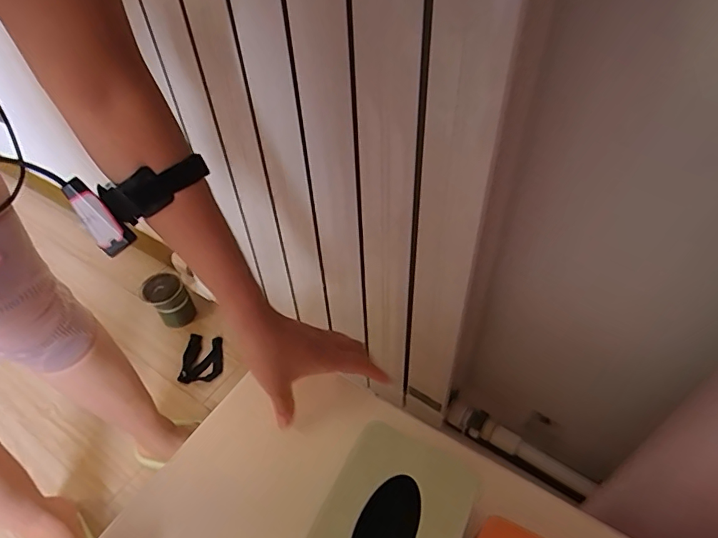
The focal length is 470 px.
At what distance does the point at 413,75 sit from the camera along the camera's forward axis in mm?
393

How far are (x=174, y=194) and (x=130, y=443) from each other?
2.380 feet

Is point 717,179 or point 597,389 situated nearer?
point 717,179

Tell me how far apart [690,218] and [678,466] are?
280 millimetres

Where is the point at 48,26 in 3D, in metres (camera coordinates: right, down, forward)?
(-0.203, -0.159, 0.304)

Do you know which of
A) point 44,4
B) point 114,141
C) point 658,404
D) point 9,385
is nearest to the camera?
point 44,4

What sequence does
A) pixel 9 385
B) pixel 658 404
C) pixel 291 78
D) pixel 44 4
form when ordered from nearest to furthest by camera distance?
pixel 44 4 < pixel 291 78 < pixel 658 404 < pixel 9 385

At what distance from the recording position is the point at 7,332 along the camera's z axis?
54.3 centimetres

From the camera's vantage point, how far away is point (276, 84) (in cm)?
48.4

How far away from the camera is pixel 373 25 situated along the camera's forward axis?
38.1 cm

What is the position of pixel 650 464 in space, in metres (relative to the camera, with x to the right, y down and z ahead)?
(0.309, 0.207, 0.501)

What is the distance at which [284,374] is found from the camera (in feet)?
1.503

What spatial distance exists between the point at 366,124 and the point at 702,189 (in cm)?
38.5

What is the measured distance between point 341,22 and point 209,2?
0.155 metres

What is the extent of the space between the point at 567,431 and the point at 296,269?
528mm

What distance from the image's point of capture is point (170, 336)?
1083 millimetres

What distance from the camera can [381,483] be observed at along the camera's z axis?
386mm

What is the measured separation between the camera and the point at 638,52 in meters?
0.460

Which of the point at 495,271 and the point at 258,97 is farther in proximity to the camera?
the point at 495,271

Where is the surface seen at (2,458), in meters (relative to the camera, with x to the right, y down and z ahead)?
(-0.503, 0.268, 0.659)

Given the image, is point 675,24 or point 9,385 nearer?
point 675,24

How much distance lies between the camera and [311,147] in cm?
52.0

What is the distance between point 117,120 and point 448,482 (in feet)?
1.270
